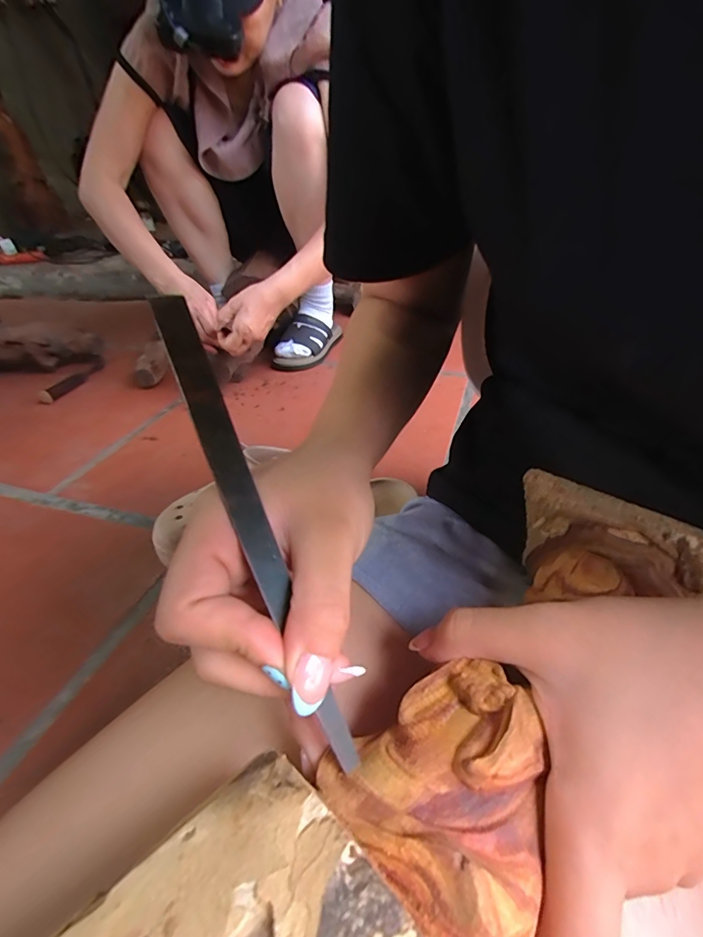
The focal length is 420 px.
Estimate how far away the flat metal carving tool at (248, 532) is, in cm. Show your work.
Opposite edges: (163, 296), (345, 771)
Real span across the view ~ 19.0 cm
Apparent span = sqrt((345 - 163)**2 + (771 - 296)**2) = 509 px
Depth = focal length * real span / apparent span = 420 * 19.0 / 509 = 15.7 cm
